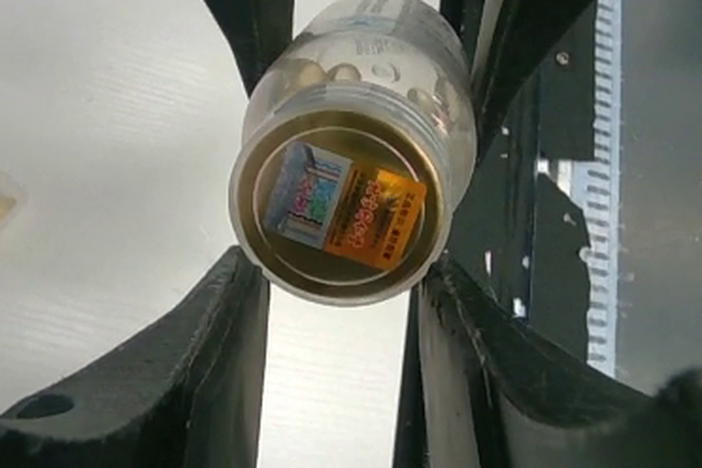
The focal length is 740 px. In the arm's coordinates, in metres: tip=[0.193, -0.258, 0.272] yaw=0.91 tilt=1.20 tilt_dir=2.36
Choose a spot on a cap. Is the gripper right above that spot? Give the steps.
Cap: at (342, 214)
Going straight down, the gripper lands at: (341, 266)
Error right in the picture ≈ -0.006 m
Error up in the picture ≈ 0.005 m
Picture right, in the arm's axes = (cos(yaw), sin(yaw)) = (cos(0.91), sin(0.91)) = (0.614, 0.790)
Picture up, in the arm's axes = (-sin(yaw), cos(yaw)) = (-0.790, 0.614)
Move = error right · picture right + error up · picture up = -0.006 · (0.614, 0.790) + 0.005 · (-0.790, 0.614) = (-0.008, -0.002) m
Target = tip + move = (0.193, -0.258) + (-0.008, -0.002) = (0.185, -0.260) m
Distance to move = √((-0.008)² + (-0.002)²) = 0.008 m
Lined up (within 0.02 m)? 0.008 < 0.02, so yes
